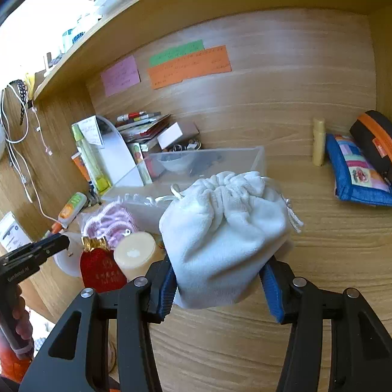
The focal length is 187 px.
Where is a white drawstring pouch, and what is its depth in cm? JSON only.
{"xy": [227, 228], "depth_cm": 8.5}
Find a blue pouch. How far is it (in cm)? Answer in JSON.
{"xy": [360, 172], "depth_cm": 21.7}
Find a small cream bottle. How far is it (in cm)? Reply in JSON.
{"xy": [318, 141], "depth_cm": 31.7}
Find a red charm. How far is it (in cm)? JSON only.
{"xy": [100, 267], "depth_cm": 20.4}
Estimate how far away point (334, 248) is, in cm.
20.5
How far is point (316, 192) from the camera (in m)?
0.297
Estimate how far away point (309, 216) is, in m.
0.261
